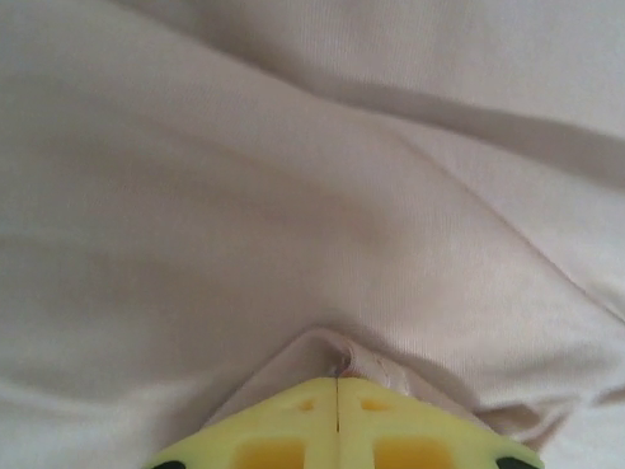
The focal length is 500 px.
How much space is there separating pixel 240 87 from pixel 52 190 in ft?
0.123

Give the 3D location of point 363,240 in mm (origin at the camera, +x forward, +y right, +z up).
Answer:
(100, 10, -1)

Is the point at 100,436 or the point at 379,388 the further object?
the point at 100,436

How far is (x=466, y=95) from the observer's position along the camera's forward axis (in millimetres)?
94

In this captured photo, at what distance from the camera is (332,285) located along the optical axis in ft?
0.334

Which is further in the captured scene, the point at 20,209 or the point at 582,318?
the point at 582,318

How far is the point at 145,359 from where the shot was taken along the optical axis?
103 millimetres

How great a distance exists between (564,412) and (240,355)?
0.085m

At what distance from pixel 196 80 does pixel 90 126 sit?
0.063 feet

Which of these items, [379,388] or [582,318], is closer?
[379,388]

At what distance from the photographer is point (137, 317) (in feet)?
0.328

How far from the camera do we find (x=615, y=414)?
0.130 m

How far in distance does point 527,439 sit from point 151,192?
113 millimetres

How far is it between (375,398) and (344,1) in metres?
0.067

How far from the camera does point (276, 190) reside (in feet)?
0.306

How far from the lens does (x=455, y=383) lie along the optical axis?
0.373 feet

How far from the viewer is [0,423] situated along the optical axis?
0.105 m

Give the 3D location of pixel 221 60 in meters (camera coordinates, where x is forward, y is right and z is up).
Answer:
(0.085, -0.015, 0.030)

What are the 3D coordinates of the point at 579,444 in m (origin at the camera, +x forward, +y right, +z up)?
(0.135, 0.074, -0.058)

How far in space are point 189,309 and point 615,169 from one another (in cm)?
9.6

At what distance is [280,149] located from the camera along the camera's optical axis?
0.089 m
